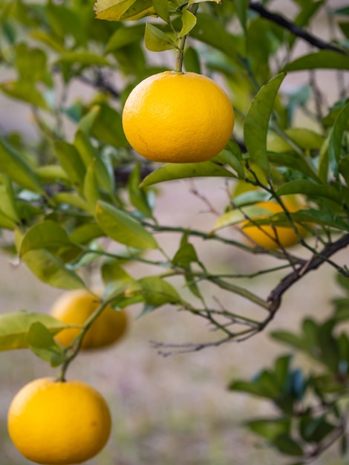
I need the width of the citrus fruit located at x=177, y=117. 0.077m
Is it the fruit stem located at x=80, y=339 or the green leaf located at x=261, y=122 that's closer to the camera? the green leaf
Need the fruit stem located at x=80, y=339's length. 0.095m
